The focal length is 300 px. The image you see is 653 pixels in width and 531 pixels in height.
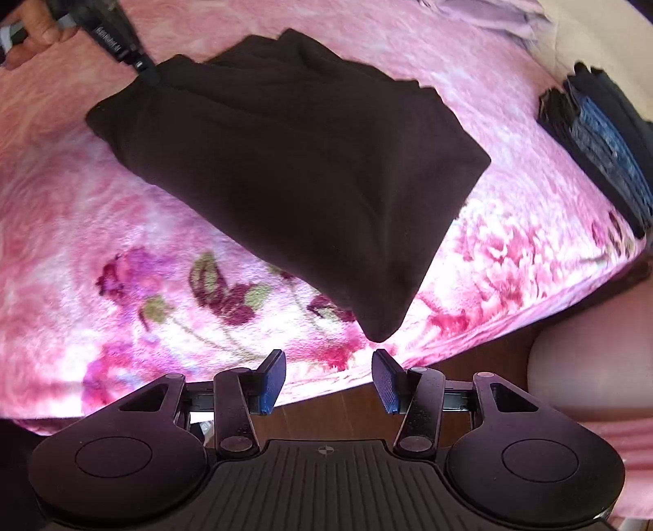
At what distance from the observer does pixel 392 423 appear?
2.246ft

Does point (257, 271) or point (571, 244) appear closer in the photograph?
point (257, 271)

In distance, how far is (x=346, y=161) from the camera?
0.200 m

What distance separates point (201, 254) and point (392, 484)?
7.36 inches

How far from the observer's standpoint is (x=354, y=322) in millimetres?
212

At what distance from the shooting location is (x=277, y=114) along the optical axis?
0.210 m

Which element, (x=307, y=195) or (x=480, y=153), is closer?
(x=307, y=195)

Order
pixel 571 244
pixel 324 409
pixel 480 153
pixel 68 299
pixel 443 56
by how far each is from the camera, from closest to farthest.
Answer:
1. pixel 68 299
2. pixel 480 153
3. pixel 571 244
4. pixel 443 56
5. pixel 324 409

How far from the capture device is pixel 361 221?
184mm

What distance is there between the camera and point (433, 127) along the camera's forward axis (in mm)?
229

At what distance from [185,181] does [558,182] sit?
50.6 centimetres

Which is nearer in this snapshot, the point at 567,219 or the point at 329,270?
the point at 329,270

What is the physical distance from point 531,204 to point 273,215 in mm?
329

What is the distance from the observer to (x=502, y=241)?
0.879 feet

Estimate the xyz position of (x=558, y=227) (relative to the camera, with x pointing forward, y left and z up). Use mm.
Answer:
(307, -326, 77)

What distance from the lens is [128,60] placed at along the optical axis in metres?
0.168

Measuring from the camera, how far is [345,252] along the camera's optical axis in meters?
0.177

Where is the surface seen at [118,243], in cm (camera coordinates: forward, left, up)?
(18.6, 14.3, 3.0)

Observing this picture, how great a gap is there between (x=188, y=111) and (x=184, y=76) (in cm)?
6.0

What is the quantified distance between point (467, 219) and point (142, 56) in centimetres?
34.3

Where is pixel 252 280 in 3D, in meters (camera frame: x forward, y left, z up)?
(0.201, 0.043, 0.003)

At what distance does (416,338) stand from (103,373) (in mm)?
228

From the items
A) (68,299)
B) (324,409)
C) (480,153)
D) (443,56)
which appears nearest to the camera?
(68,299)
